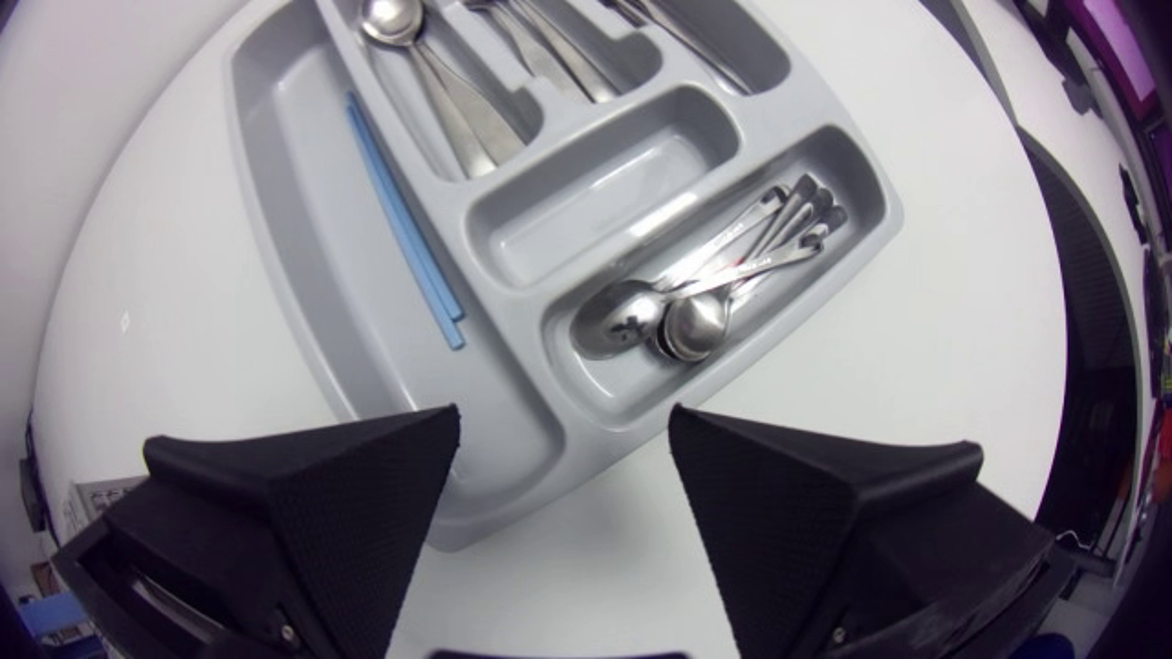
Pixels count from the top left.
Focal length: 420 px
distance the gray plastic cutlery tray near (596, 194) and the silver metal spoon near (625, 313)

The distance is about 0.059 meters.

